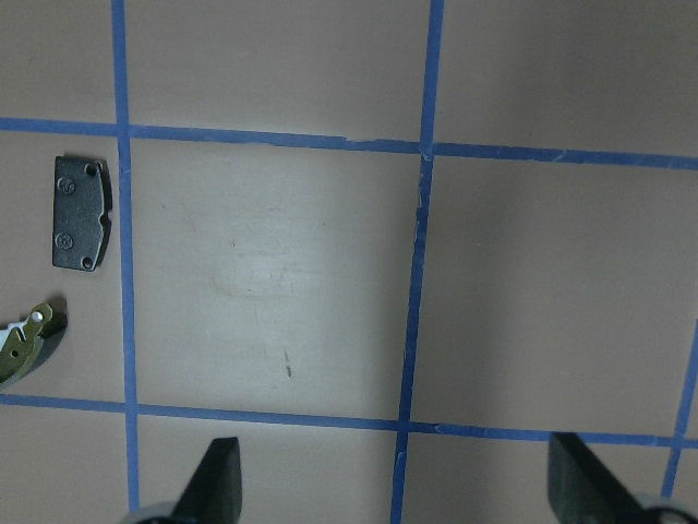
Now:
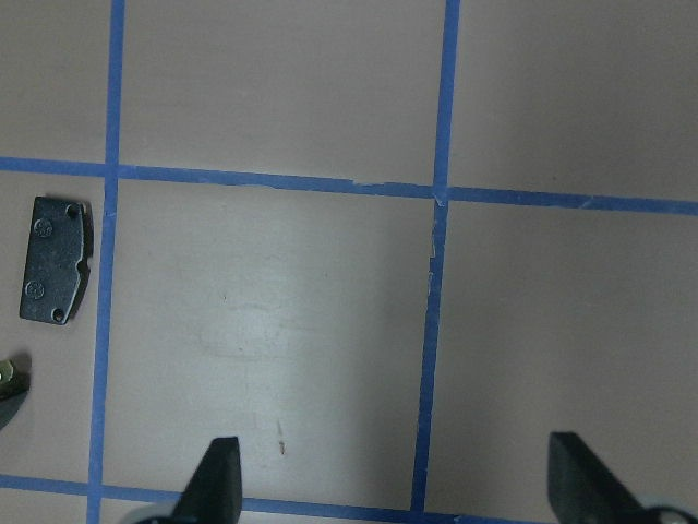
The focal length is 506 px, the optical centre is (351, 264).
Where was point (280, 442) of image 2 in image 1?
[287, 367]
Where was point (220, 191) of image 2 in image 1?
[225, 149]
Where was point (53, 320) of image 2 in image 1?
[83, 267]
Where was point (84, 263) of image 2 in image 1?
[105, 216]
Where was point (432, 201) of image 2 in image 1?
[419, 156]
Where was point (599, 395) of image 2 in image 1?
[561, 325]
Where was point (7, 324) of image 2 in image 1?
[41, 271]
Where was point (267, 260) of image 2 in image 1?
[270, 211]
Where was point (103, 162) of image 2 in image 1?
[114, 122]
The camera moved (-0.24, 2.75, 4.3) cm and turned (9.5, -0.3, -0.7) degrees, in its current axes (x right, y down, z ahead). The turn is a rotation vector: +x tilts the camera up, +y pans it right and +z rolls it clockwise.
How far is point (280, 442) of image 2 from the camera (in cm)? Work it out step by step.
Match in image 1: (287, 367)
Lens distortion: small
With the camera's turn undone = (287, 367) rotated by (-9.5, 0.3, 0.7) degrees = (285, 457)
Disparity in y = 457 - 442 = 15 px
Pixels from centre = 457 - 264 = 193 px
Depth = (focal length × move down - pixels from centre × move ahead) / disparity = (506 × 2.75 - 193 × 4.3) / 15 = (1391.5 - 829.9) / 15 = 561.6 / 15 = 37.4 cm
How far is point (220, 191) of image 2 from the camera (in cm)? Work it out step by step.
Match in image 1: (225, 149)
Lens distortion: small
With the camera's turn undone = (225, 149) rotated by (-9.5, 0.3, 0.7) degrees = (232, 233)
Disparity in y = 233 - 191 = 42 px
Pixels from centre = 233 - 264 = -31 px
Depth = (focal length × move down - pixels from centre × move ahead) / disparity = (506 × 2.75 - (-31) × 4.3) / 42 = (1391.5 - (-133.3)) / 42 = 1524.8 / 42 = 36.3 cm
